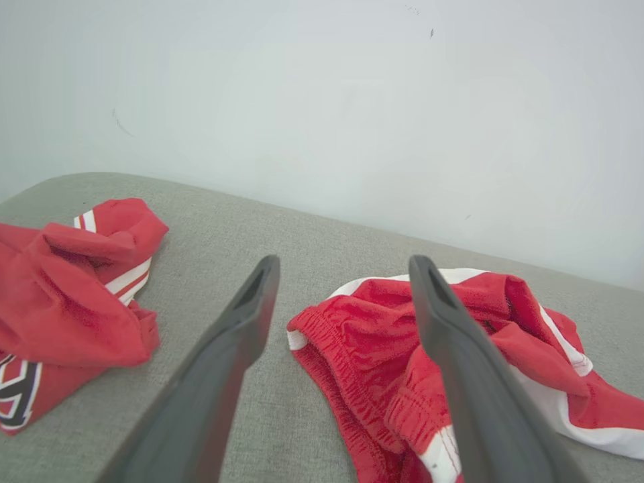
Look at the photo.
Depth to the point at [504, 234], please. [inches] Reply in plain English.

The distance from the camera to the point at [504, 234] is 22.7 inches.

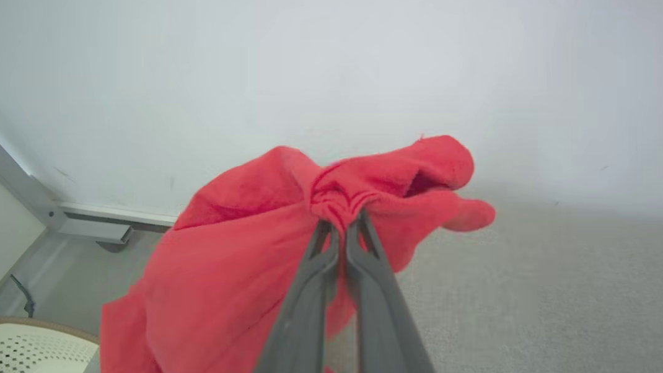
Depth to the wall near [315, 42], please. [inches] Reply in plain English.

The distance from the camera to the wall near [315, 42] is 14.3 inches.

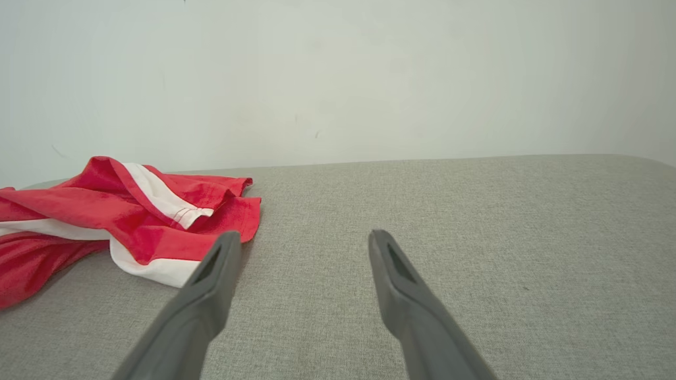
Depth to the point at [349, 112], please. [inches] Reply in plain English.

The distance from the camera to the point at [349, 112] is 22.0 inches.

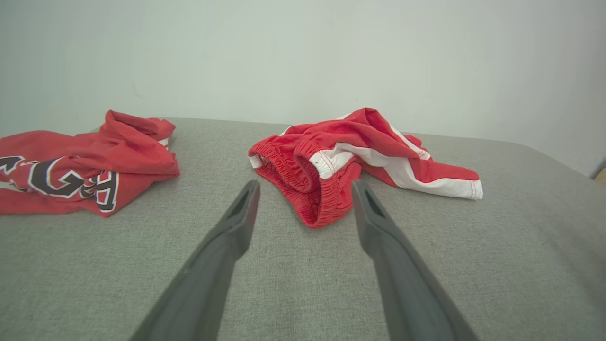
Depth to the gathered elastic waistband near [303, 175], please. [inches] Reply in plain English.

The distance from the camera to the gathered elastic waistband near [303, 175] is 9.3 inches.

